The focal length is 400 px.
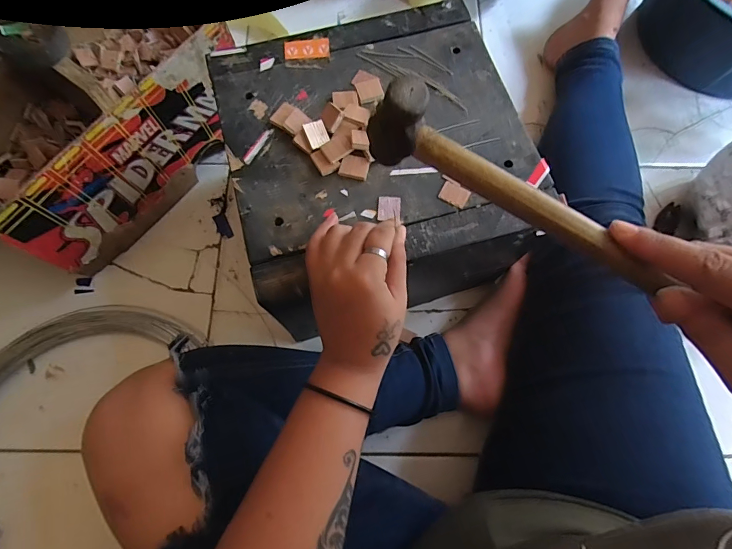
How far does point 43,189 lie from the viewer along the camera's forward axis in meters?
0.41

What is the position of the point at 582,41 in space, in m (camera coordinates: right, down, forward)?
(0.321, -0.346, 0.593)

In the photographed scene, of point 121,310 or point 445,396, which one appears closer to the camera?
point 445,396

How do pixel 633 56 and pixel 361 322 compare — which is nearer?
pixel 361 322

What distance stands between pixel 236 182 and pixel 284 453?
0.23 metres

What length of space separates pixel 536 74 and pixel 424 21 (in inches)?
13.18

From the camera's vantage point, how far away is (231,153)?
14.66 inches

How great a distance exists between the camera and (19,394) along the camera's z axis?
1.643 feet

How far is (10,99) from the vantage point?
0.48 metres

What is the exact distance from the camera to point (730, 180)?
48.1 cm

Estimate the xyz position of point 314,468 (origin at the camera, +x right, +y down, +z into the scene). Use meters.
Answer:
(-0.033, 0.126, 0.259)

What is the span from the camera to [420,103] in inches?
6.86

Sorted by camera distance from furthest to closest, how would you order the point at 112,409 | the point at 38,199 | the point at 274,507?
the point at 38,199 → the point at 112,409 → the point at 274,507

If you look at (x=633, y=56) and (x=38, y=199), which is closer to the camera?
(x=38, y=199)

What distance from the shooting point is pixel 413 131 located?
0.18m

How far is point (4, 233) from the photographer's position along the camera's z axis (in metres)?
0.41

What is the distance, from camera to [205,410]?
337mm

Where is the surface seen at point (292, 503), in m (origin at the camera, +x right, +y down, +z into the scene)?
(-0.045, 0.142, 0.249)

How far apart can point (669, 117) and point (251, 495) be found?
0.78 m

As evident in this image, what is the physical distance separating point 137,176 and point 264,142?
229mm

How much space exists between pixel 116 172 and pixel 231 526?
41.5 centimetres

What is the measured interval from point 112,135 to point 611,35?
0.68 metres

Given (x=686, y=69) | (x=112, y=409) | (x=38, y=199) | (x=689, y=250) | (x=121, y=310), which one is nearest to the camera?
(x=689, y=250)
